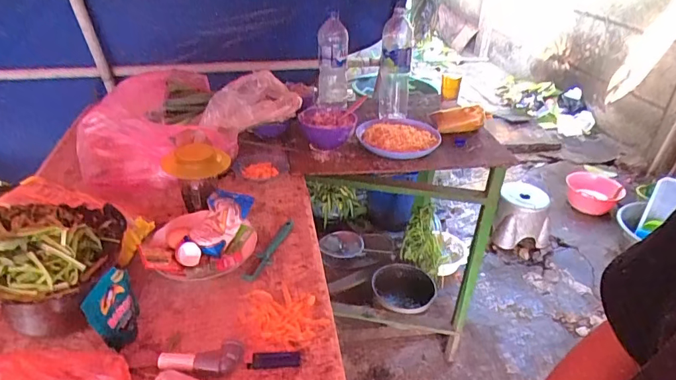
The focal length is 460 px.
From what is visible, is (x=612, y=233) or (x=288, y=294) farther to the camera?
(x=612, y=233)

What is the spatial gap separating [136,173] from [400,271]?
3.548ft

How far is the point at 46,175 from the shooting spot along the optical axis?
1.08 metres

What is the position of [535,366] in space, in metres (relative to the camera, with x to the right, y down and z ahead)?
(0.688, 0.617, 1.608)

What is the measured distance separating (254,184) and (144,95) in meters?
0.33

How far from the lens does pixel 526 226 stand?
218.0 centimetres

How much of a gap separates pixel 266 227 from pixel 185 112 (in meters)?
0.37

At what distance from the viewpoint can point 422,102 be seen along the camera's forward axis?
1463mm

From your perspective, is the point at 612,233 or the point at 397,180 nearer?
the point at 397,180

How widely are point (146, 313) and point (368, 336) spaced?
1.09 metres

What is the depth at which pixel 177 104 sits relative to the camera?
105.0 cm

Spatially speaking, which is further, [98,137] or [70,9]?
[70,9]

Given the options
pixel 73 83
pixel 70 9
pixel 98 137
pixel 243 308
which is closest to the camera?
pixel 243 308

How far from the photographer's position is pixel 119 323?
64.8 centimetres

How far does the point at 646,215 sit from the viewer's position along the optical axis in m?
2.03

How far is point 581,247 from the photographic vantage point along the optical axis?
2146 mm

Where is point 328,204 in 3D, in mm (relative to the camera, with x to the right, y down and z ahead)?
(-44, 65, 2098)

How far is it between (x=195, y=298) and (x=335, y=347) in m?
0.24

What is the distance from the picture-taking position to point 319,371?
2.100 feet

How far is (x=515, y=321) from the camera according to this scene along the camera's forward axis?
1781 millimetres

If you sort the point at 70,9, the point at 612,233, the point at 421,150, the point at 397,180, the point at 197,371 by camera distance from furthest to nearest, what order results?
1. the point at 612,233
2. the point at 70,9
3. the point at 397,180
4. the point at 421,150
5. the point at 197,371

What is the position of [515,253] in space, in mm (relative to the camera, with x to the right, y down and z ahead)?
(825, 297, 2136)

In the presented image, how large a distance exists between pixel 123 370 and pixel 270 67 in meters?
1.50
